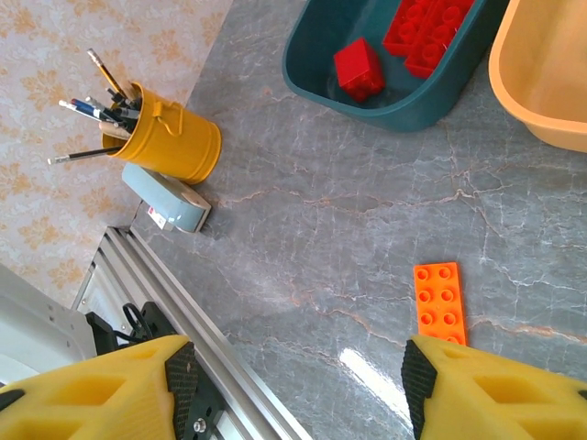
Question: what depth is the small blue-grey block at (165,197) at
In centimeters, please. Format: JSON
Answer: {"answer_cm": 43.9}

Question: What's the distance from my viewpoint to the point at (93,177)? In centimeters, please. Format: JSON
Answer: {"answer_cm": 58.4}

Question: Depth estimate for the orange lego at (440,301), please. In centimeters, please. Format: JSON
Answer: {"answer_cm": 25.6}

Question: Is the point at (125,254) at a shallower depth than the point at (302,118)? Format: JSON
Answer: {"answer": false}

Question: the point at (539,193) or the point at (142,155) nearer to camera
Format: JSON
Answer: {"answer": "point at (539,193)"}

